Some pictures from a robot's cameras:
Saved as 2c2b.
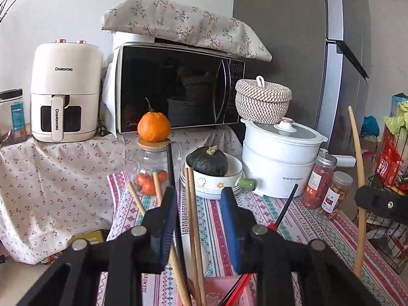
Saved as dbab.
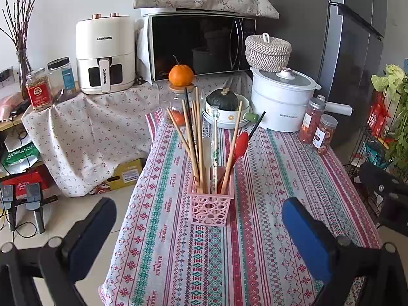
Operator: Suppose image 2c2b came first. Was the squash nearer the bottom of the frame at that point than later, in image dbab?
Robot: yes
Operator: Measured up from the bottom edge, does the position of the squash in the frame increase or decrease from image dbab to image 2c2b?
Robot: decrease
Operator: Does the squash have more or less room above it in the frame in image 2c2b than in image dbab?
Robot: more
